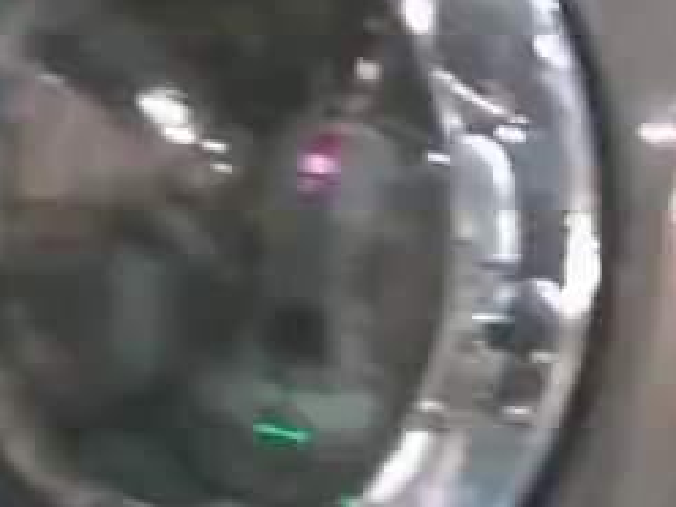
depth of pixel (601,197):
44.2 cm.
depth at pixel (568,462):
46.5 cm.
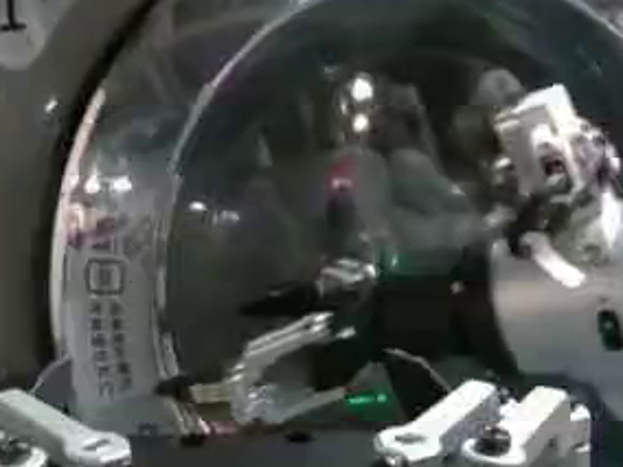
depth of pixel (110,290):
46.7 cm.
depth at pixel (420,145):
54.3 cm.
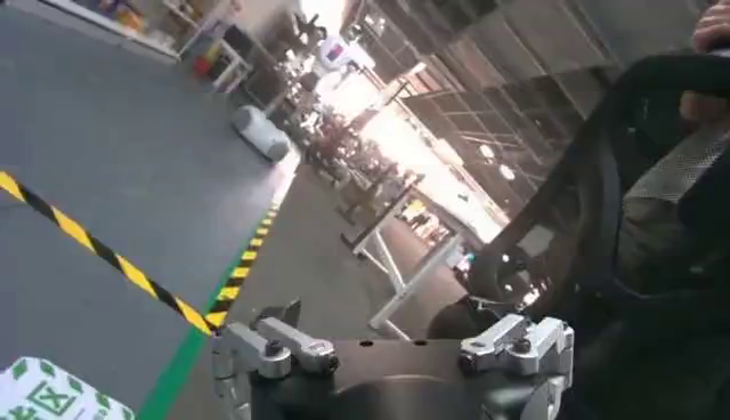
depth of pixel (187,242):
132.9 cm.
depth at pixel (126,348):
78.7 cm.
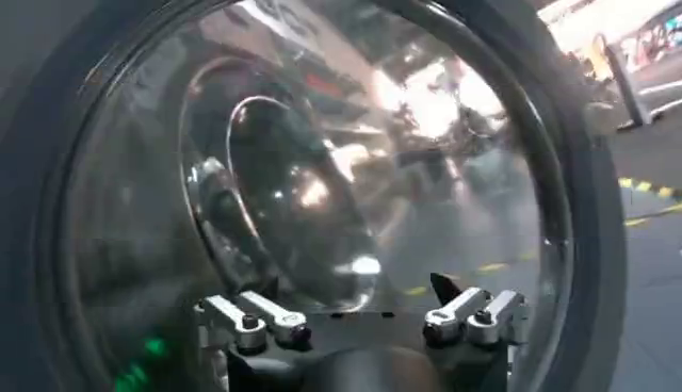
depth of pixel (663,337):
78.2 cm.
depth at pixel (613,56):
300.3 cm.
